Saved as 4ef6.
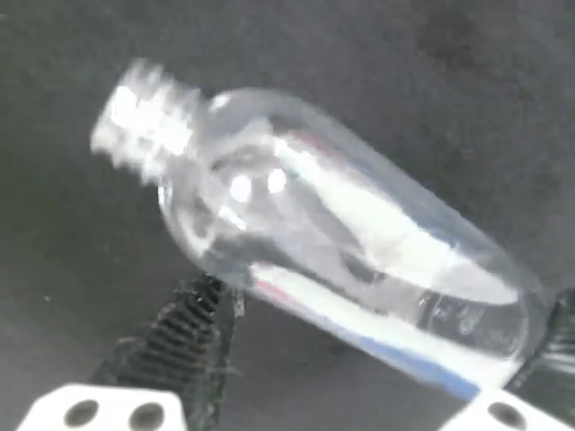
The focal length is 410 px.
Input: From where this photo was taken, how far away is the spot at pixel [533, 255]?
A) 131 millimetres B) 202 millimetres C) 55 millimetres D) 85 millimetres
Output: A)
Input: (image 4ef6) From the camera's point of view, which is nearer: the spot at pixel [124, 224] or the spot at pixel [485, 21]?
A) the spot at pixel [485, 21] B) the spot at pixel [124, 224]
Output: A)
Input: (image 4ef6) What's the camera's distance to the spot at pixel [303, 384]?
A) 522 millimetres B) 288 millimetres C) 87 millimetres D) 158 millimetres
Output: D)
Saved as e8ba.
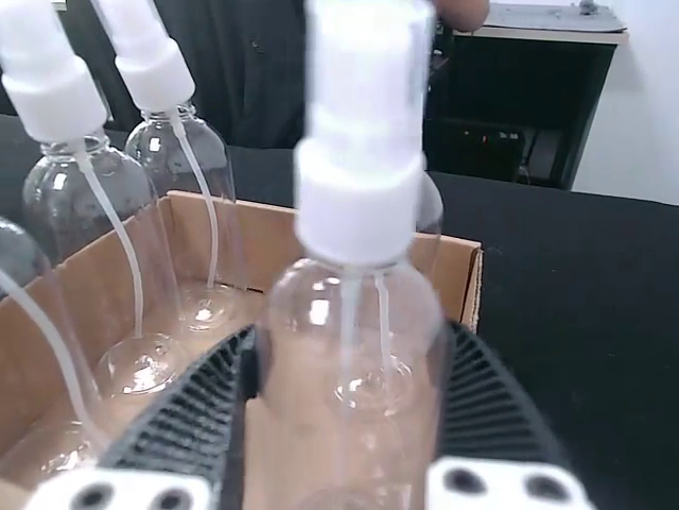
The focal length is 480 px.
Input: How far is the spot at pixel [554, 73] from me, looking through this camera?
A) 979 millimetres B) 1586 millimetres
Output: B)
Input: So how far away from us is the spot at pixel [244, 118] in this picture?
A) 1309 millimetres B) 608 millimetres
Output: B)
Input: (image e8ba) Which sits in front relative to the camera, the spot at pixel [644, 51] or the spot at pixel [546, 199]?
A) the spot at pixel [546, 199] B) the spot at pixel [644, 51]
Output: A)
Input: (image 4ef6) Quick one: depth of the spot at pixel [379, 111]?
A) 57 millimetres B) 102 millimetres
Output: B)
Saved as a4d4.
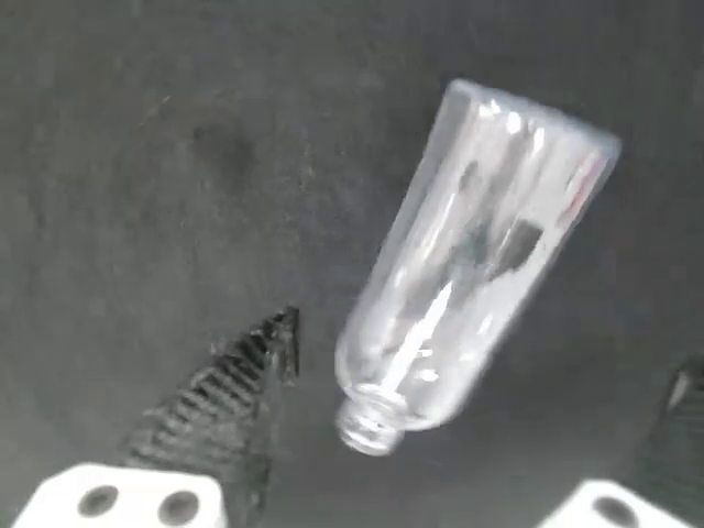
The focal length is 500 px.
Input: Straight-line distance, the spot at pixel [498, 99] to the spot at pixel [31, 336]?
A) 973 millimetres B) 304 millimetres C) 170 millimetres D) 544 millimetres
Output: C)
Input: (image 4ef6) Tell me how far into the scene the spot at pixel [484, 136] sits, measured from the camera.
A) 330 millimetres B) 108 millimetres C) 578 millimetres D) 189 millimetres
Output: B)
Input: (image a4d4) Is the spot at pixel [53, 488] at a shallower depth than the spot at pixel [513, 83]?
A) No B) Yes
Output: B)
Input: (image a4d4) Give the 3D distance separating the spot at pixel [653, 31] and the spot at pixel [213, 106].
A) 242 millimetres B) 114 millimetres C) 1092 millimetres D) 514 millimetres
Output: B)
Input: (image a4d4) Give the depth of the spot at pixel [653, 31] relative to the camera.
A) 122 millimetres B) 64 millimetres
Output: A)
